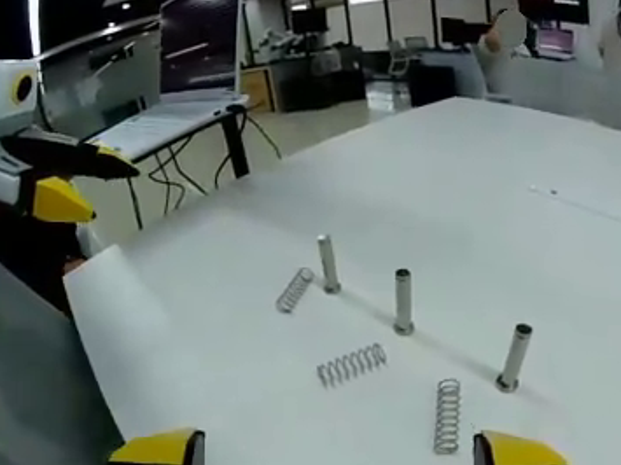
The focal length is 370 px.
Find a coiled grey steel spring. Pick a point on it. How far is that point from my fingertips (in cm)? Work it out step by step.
Where the fingertips would meet: pixel (341, 446), depth: about 12.5 cm
Coiled grey steel spring: pixel (357, 364), depth: about 28.1 cm
Ahead = object depth - fingertip depth = 28.1 - 12.5 = 15.6 cm
Right of the fingertips: about 1.7 cm
Down from the fingertips: about 0.6 cm
Total distance = sqrt(ahead^2 + right^2 + down^2) = sqrt(15.6^2 + 1.7^2 + 0.6^2) = 15.7 cm
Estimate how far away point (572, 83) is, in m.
0.955
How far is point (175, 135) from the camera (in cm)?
47.9
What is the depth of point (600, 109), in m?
0.931
